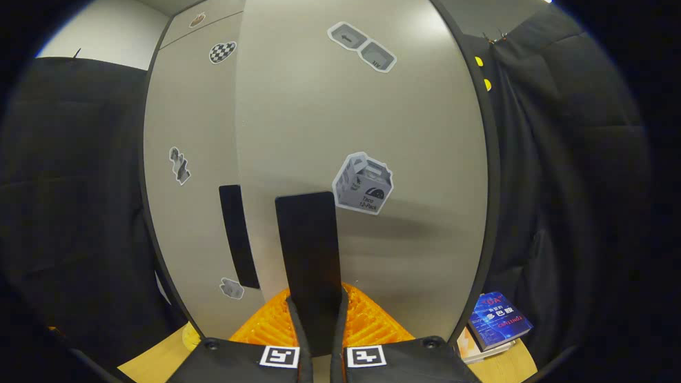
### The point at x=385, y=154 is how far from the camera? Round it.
about 14 centimetres

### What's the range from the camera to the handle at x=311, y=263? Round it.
about 12 centimetres

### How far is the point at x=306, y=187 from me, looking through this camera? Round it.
about 14 centimetres

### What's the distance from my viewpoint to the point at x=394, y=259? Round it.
about 15 centimetres

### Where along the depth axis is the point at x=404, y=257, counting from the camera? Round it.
about 15 centimetres

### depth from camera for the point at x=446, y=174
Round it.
about 14 centimetres

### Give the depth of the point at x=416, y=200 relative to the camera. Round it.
about 14 centimetres

